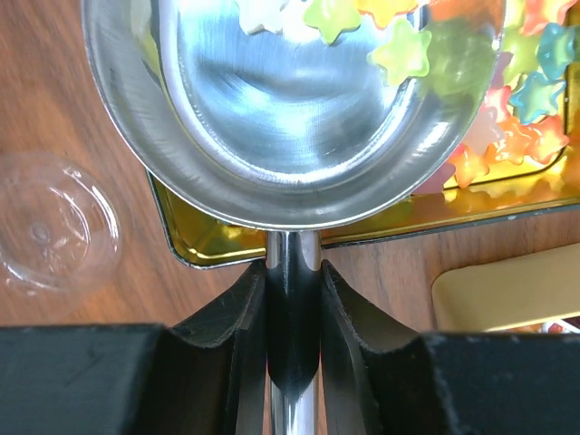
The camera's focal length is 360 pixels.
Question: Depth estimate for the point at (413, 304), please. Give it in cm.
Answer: approximately 19.7 cm

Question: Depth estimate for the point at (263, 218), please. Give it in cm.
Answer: approximately 11.2 cm

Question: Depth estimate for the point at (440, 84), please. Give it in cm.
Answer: approximately 12.4 cm

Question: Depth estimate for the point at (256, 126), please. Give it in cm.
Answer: approximately 12.8 cm

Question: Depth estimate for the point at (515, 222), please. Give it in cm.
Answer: approximately 17.6 cm

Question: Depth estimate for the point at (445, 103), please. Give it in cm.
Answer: approximately 12.1 cm

